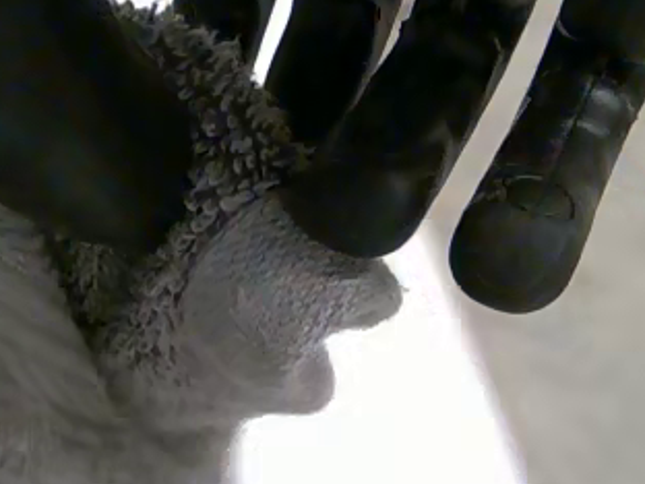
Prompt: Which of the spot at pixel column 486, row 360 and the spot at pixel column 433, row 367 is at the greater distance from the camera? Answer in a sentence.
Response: Comparing the spot at pixel column 433, row 367 and the spot at pixel column 486, row 360, the more distant object is the spot at pixel column 486, row 360.

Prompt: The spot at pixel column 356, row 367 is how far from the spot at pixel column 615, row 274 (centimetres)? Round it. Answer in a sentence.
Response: The distance separating the spot at pixel column 615, row 274 and the spot at pixel column 356, row 367 is roughly 27 centimetres.

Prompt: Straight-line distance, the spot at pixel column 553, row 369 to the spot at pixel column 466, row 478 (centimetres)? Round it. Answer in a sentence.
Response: The vector from the spot at pixel column 553, row 369 to the spot at pixel column 466, row 478 has a length of 16 centimetres.

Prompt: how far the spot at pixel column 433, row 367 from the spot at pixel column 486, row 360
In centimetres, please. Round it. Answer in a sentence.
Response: The spot at pixel column 486, row 360 lies at a distance from the spot at pixel column 433, row 367 of about 11 centimetres.

